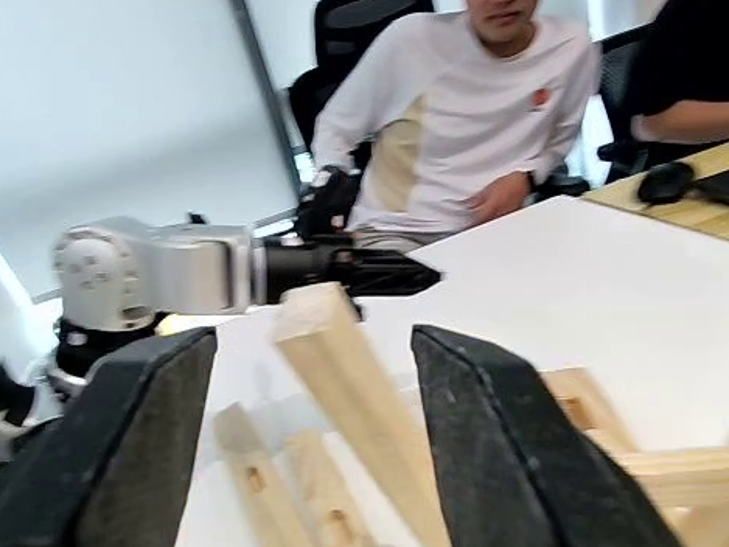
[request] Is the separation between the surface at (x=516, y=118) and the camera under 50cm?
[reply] No
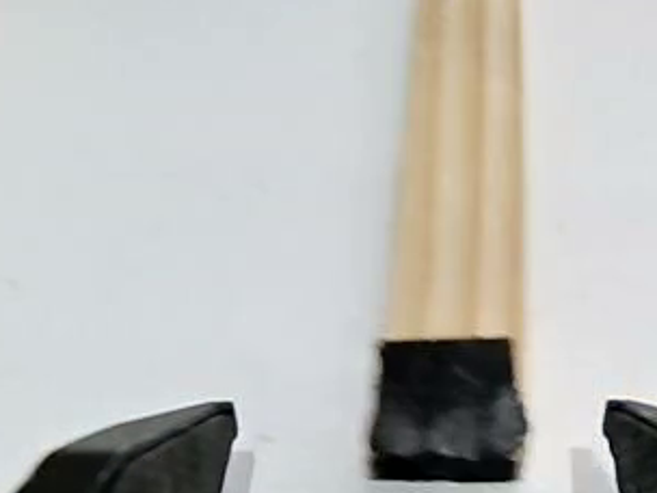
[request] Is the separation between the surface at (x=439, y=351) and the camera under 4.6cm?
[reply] No
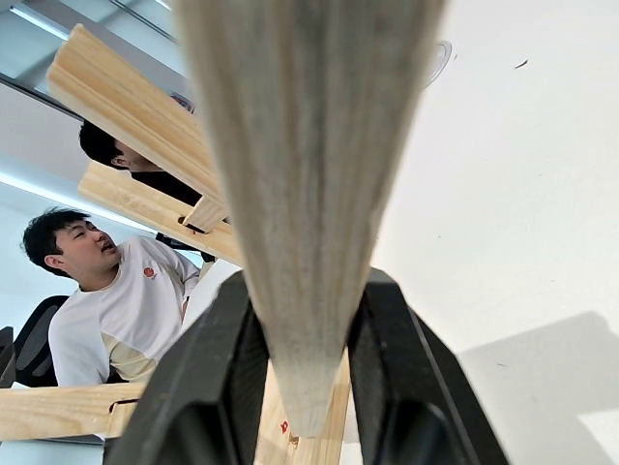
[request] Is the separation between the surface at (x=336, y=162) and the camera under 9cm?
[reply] Yes
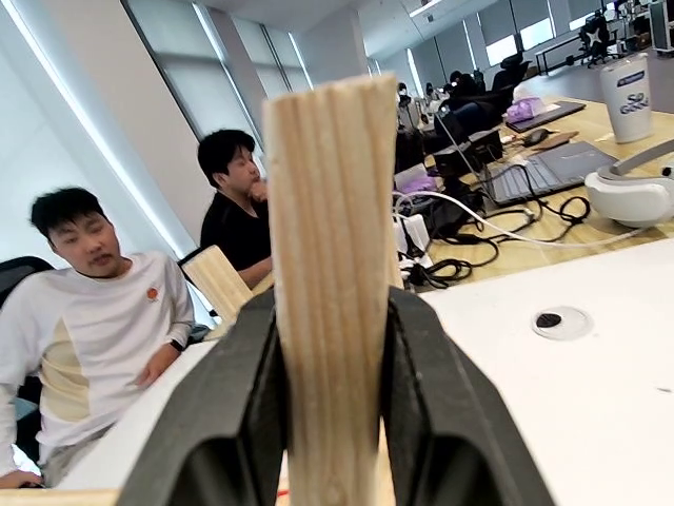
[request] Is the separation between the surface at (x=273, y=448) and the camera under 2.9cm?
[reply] No
